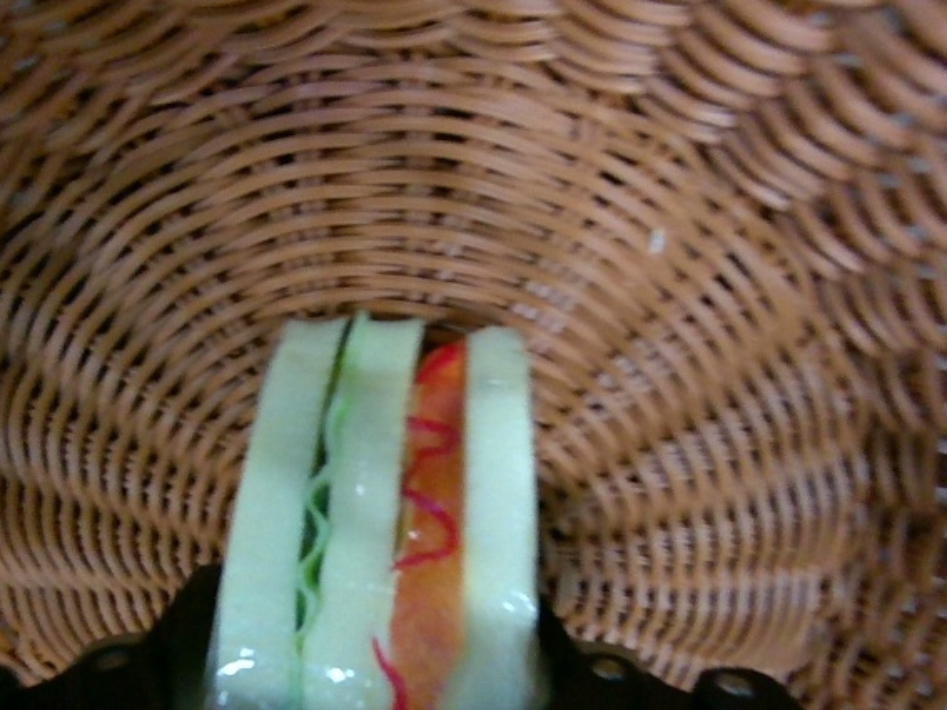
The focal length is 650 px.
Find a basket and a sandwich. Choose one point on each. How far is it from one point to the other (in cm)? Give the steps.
Basket: at (670, 174), depth ≈ 11.7 cm
Sandwich: at (373, 650), depth ≈ 10.2 cm
Difference across the image ≈ 9.6 cm
Depth difference = 11.7 - 10.2 = 1.5 cm
Total distance = sqrt(difference across the image^2 + depth difference^2) = sqrt(9.6^2 + 1.5^2) = 9.7 cm
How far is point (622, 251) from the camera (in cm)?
12.4
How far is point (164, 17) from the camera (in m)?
0.102
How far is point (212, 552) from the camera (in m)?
0.157
